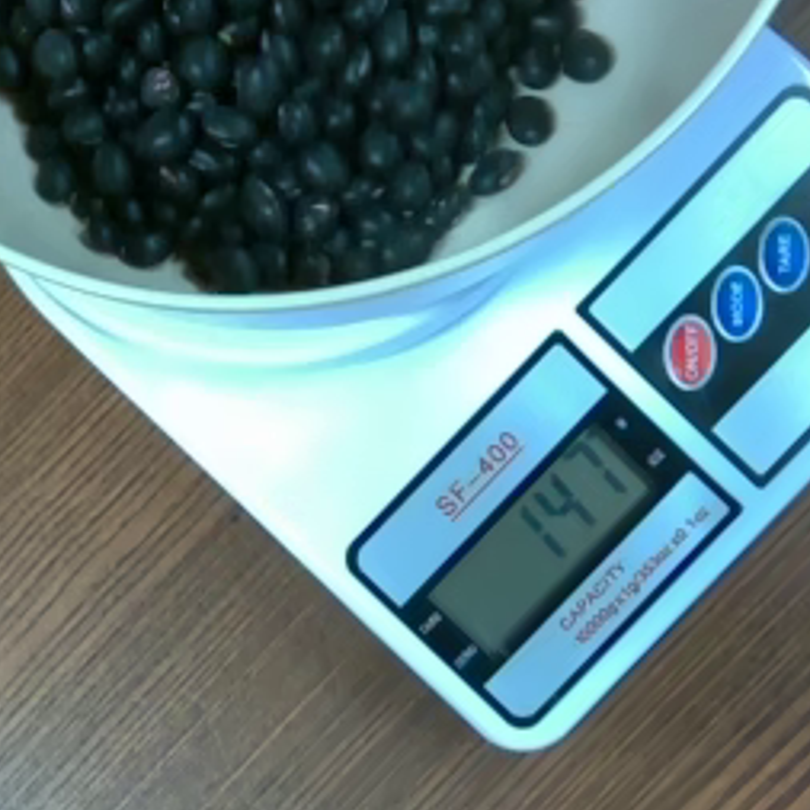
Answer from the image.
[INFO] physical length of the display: 51 mm
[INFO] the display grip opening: 22 mm
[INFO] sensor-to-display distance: 223 mm
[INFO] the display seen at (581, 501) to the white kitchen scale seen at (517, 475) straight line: 15 mm
